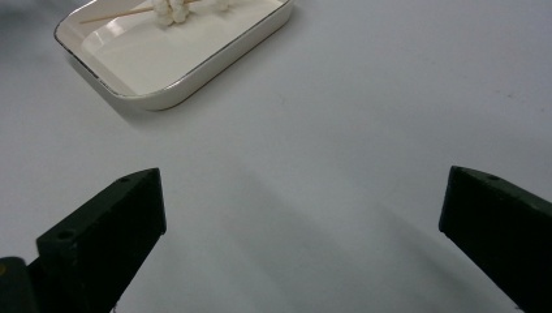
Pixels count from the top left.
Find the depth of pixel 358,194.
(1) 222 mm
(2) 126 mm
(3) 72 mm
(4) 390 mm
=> (2)
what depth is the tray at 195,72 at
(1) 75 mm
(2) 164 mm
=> (2)
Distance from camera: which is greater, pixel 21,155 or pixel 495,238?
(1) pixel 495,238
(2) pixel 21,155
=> (2)
